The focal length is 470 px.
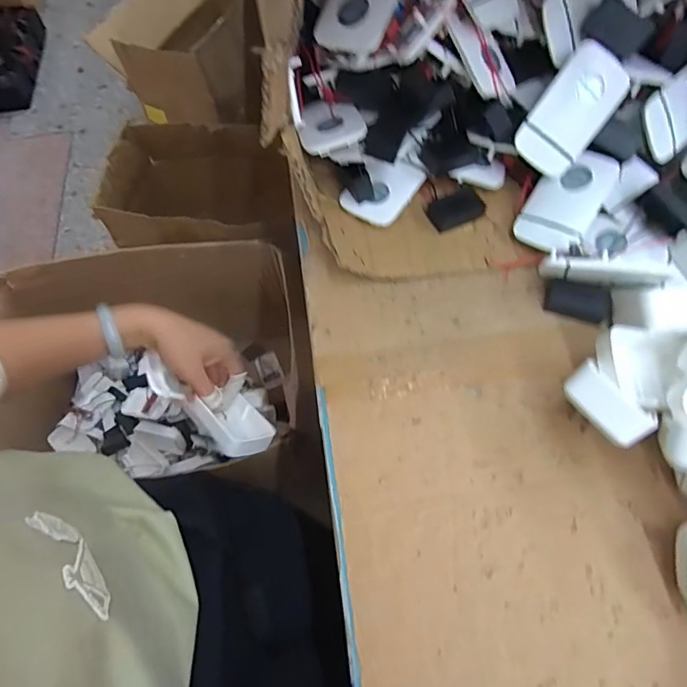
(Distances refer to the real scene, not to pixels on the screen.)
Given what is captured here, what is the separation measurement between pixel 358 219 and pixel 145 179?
3.335 feet

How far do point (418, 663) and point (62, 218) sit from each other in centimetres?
162.6

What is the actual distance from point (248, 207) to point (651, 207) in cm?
111.7

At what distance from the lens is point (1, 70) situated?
161.1 centimetres

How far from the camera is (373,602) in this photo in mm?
323

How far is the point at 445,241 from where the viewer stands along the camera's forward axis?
17.46 inches

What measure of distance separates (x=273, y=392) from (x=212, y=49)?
3.124 ft

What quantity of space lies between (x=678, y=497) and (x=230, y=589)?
0.40 m

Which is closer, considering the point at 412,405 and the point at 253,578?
the point at 412,405

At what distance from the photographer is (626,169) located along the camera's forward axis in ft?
1.38

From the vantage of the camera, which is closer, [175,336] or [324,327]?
[324,327]

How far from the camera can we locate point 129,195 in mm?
1281

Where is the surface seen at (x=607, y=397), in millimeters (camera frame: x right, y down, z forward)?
(172, 35, 304)

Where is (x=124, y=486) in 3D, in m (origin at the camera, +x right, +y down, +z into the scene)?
(-0.193, 0.126, 0.412)

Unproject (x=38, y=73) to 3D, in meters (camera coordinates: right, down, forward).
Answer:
(-1.132, -1.005, 1.735)

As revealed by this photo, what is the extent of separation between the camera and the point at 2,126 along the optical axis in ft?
5.50

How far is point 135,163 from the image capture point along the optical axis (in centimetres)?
119.6

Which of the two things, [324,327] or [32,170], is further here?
[32,170]

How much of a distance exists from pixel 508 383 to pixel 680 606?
0.19 metres

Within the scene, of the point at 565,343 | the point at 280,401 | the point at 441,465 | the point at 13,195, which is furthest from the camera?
the point at 13,195

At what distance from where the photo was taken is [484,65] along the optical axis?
383 millimetres

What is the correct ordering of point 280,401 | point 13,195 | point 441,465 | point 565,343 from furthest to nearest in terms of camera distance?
point 13,195
point 280,401
point 565,343
point 441,465

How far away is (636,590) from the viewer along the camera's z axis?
32.2cm
